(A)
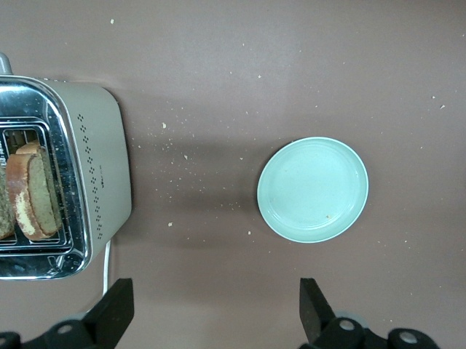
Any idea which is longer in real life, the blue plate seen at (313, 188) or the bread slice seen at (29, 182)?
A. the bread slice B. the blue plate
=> B
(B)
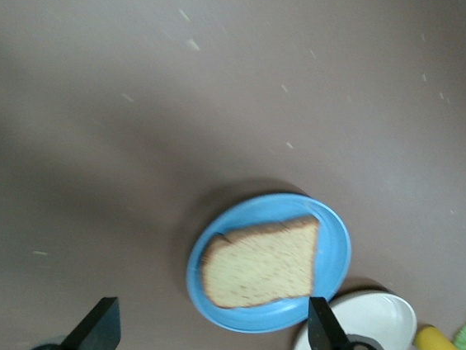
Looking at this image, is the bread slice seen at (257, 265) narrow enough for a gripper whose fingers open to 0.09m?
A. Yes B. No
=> B
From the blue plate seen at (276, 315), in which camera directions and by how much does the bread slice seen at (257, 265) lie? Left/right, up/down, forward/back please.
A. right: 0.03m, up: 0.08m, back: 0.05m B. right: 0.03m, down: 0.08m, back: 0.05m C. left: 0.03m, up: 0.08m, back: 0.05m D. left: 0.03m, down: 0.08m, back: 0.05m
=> C
